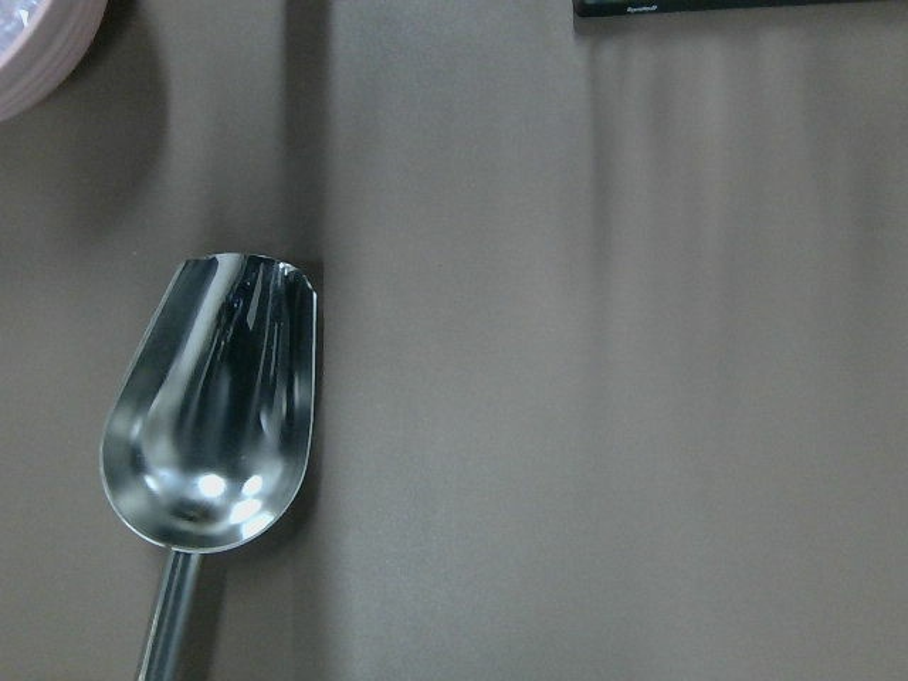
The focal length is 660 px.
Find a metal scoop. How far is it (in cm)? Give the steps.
Pixel: (214, 405)
Opposite edges: (105, 425), (290, 505)
Size in pixels = √((290 − 105)² + (505 − 425)²) = 202 px
Actual size ≈ 9.6 cm
Depth = focal length × actual size / size in pixels = 660 × 9.6 / 202 = 31.4 cm
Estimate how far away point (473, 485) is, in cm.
36.2
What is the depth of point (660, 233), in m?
0.36
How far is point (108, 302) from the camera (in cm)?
34.6
